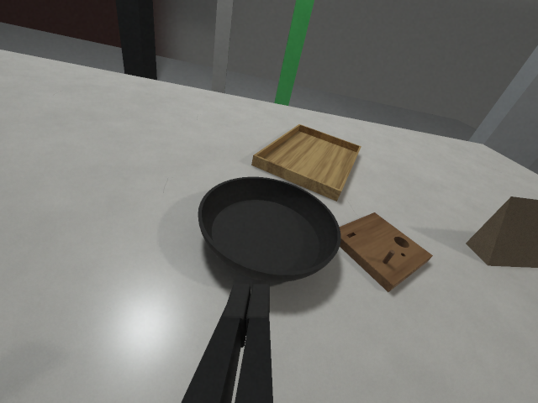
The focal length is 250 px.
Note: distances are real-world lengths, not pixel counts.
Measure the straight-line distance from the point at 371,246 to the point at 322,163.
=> Approximately 0.200 m
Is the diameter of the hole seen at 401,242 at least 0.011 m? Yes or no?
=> Yes
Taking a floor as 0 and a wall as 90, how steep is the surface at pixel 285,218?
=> Approximately 0°
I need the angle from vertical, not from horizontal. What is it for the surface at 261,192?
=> Approximately 29°
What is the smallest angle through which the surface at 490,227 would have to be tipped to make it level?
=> Approximately 90°
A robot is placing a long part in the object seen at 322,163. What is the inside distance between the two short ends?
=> Approximately 0.206 m
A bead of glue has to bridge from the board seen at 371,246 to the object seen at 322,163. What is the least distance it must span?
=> Approximately 0.046 m
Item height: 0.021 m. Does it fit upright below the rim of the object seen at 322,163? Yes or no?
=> No
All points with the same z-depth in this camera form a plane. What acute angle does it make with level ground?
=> Approximately 54°
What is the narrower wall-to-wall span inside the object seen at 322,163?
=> Approximately 0.132 m
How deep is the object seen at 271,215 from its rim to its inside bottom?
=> Approximately 0.024 m
